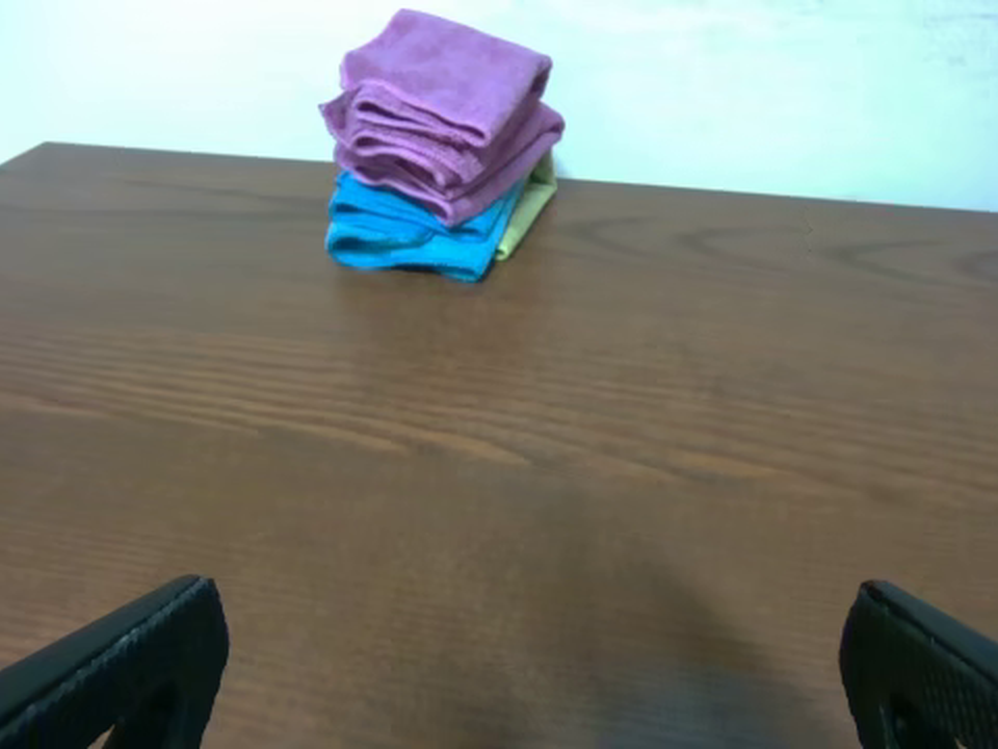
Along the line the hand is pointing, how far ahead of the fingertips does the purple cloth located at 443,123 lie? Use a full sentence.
Measured along the approach axis, the fingertips are short of the purple cloth located at 443,123 by 35.8cm.

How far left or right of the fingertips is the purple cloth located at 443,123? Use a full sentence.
The sideways correction needed to align the end effector with the purple cloth located at 443,123 is 5.1cm to the left.

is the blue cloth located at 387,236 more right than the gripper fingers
no

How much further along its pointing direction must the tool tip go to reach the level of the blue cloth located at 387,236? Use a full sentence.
Only counting the approach direction, the blue cloth located at 387,236 is forward of the fingertip plane by 37.6cm.

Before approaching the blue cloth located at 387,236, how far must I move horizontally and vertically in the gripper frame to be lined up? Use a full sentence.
To center the blue cloth located at 387,236 on the tool axis, the gripper moves 9.5cm to the left and 4.3cm down.

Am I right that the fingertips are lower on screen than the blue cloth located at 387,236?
Yes.

